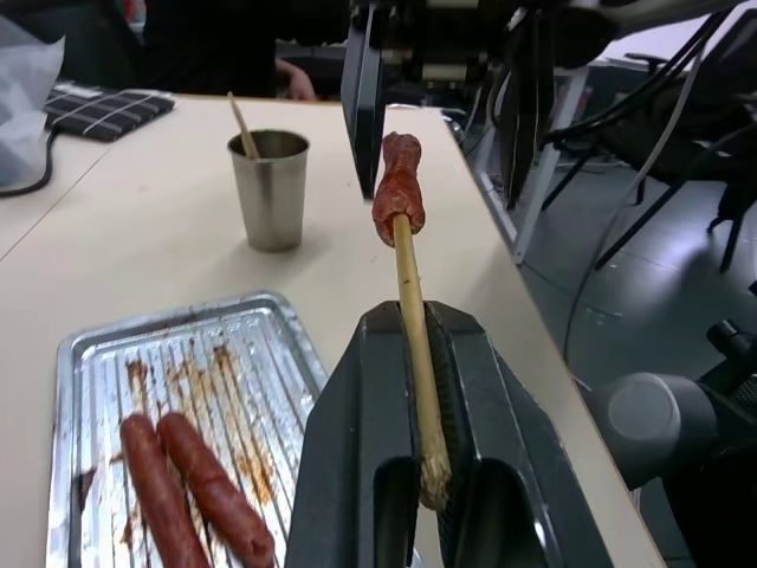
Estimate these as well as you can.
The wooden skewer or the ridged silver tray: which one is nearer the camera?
The wooden skewer
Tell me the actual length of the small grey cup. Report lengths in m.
0.098 m
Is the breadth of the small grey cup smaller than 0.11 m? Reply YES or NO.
YES
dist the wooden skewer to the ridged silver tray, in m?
0.240 m
